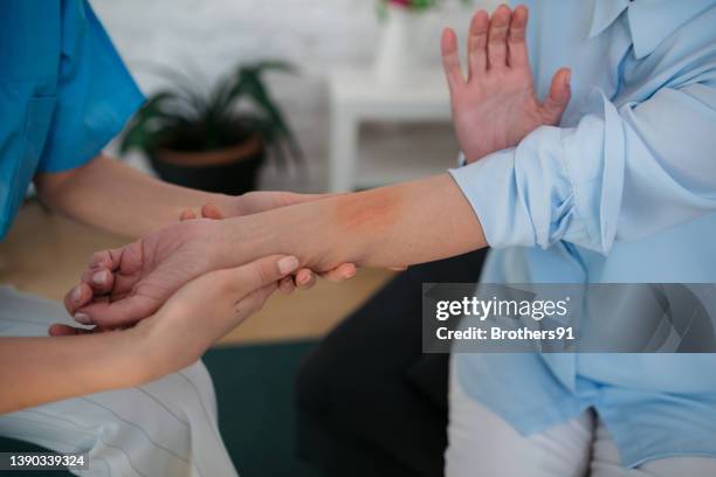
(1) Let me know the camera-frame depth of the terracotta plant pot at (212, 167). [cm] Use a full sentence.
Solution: Measured from the camera, the terracotta plant pot at (212, 167) is 186.0 cm away.
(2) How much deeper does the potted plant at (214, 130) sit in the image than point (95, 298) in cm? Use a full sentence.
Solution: Relative to point (95, 298), the potted plant at (214, 130) is further back by 104.0 cm.
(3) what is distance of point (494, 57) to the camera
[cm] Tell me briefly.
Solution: Point (494, 57) is at a depth of 97.5 cm.
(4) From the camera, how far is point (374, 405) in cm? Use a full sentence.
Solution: In this image, the depth of point (374, 405) is roughly 111.8 cm.
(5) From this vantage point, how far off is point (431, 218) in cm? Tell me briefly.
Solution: Measured from the camera, point (431, 218) is 89.0 cm away.
